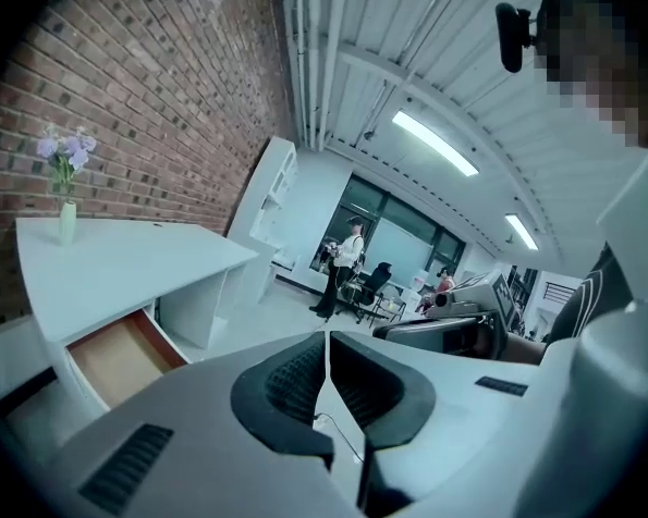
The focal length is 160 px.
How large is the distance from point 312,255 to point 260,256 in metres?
1.484

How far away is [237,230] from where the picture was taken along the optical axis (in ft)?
5.970

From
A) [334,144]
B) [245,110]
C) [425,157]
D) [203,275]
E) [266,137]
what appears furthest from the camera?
[334,144]

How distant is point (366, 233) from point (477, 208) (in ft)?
8.638

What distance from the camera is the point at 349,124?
2.350 meters

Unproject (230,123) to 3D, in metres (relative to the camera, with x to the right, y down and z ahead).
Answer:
(-0.780, -1.111, 1.006)

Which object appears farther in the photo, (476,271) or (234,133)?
(476,271)

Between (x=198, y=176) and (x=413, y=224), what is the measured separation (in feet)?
13.963

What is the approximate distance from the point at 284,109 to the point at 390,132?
1660 mm

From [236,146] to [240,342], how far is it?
1826 mm

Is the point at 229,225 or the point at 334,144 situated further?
the point at 334,144

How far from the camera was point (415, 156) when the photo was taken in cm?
241.2

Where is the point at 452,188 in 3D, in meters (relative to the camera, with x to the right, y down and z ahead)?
(2.646, -1.430, 2.697)

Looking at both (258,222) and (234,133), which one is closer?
(234,133)

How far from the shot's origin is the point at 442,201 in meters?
3.355

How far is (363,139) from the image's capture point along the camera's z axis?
260.8cm

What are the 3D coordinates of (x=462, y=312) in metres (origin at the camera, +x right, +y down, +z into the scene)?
(0.170, 0.068, 0.162)

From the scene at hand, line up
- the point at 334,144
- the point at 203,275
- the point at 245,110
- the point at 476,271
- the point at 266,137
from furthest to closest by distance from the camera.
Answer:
the point at 476,271
the point at 334,144
the point at 266,137
the point at 245,110
the point at 203,275

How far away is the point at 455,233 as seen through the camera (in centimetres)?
383.3

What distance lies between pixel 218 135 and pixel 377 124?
2.316m

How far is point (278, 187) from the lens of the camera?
204.8 centimetres

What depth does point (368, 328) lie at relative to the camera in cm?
276.2

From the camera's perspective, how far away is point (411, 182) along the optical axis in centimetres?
321.7
